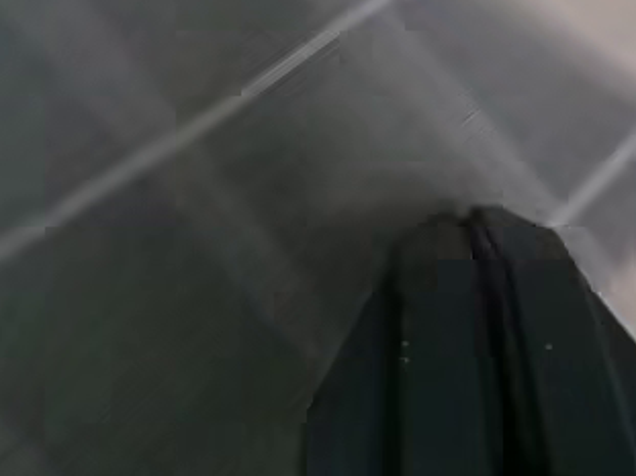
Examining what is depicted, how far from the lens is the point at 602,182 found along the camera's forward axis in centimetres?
11.1

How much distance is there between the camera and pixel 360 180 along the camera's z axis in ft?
0.33

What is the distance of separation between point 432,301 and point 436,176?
33mm

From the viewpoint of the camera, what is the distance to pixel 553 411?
5.9 centimetres

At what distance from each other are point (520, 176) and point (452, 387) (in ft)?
0.16

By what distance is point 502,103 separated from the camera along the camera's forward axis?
112 mm

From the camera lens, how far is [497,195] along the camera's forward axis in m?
0.10

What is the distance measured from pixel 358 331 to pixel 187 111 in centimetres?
4.0

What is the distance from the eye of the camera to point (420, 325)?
0.07 m

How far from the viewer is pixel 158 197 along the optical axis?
95 millimetres

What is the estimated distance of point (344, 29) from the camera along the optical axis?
10.8 centimetres

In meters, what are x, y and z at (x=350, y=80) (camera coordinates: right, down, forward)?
(0.004, -0.021, 0.105)

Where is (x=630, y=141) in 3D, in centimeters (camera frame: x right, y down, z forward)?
(4.8, -1.5, 11.7)

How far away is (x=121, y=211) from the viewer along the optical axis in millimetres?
93

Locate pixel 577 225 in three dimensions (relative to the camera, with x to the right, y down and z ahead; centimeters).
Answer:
(3.5, -0.2, 10.6)
